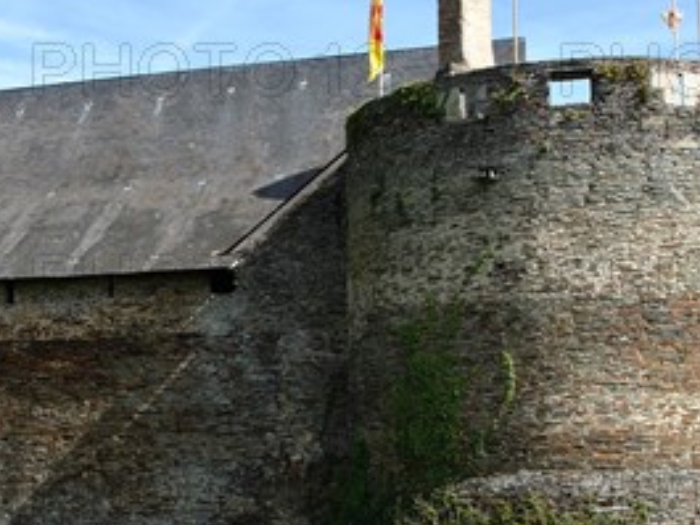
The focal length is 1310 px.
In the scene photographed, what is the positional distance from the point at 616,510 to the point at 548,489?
0.74m

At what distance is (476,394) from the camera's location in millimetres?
14512

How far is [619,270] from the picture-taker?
14.4 meters

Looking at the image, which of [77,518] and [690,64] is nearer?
[690,64]

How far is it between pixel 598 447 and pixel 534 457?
2.22 feet

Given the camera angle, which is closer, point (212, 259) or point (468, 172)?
point (468, 172)

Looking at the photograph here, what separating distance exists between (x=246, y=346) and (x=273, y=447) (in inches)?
56.4

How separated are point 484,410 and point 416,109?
361 centimetres

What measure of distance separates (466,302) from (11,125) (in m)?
11.0

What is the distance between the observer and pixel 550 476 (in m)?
14.0

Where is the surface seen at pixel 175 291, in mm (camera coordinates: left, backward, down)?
(2463, -18470, 410)

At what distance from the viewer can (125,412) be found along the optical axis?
18458 millimetres

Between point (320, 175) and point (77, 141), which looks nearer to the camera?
point (320, 175)

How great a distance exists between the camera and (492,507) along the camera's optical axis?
14.1m

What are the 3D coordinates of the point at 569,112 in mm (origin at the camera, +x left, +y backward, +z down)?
(-2395, -14671, -1639)

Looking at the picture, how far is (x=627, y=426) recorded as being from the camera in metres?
14.1

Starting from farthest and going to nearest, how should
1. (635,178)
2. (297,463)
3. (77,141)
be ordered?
(77,141)
(297,463)
(635,178)

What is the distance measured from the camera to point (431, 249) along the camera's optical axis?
15120 mm

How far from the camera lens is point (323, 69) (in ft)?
68.7

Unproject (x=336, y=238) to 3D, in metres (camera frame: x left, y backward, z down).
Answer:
(0.18, -17.62, -0.31)

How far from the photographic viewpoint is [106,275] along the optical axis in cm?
1869

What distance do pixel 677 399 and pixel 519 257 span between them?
7.50ft

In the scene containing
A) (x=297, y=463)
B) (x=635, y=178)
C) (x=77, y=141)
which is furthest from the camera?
(x=77, y=141)
